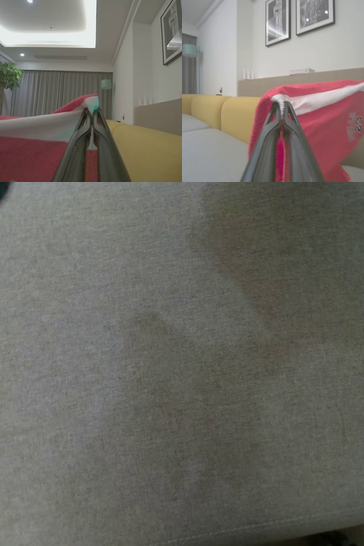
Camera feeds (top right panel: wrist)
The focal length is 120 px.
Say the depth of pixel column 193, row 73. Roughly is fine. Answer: 315 cm
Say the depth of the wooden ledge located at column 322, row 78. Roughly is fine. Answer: 88 cm
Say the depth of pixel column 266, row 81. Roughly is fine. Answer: 133 cm
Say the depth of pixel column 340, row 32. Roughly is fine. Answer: 105 cm
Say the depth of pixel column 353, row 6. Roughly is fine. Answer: 98 cm
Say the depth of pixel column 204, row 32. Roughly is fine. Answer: 280 cm
